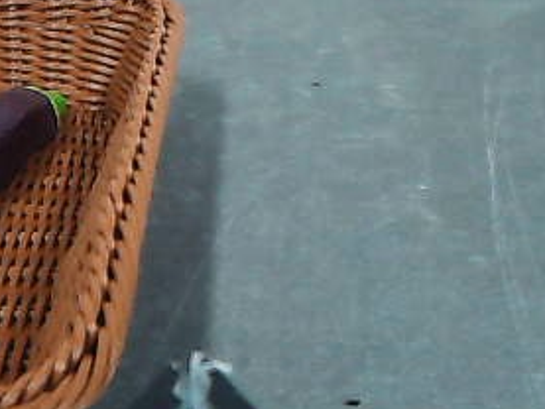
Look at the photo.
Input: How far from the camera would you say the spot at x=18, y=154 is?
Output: 35.2 cm
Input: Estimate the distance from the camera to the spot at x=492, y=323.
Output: 33.4 cm
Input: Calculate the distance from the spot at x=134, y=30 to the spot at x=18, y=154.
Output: 8.7 cm
